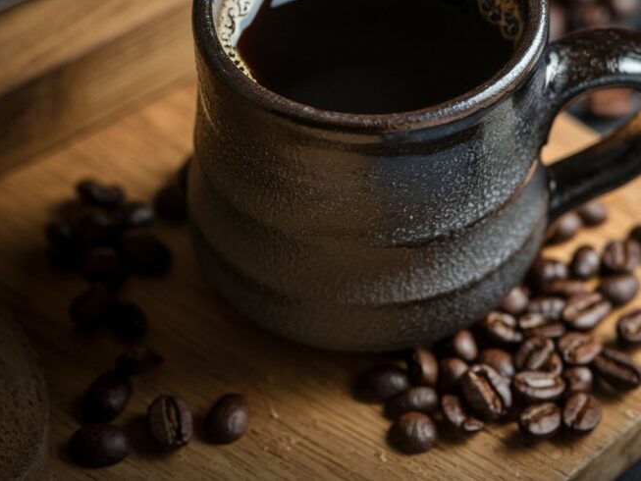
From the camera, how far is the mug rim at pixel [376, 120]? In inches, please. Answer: 16.9 in
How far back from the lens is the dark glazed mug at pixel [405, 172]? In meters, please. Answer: 0.442 m
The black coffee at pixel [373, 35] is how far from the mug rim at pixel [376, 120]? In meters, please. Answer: 0.055 m
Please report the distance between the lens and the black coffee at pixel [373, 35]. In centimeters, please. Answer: 48.2 cm
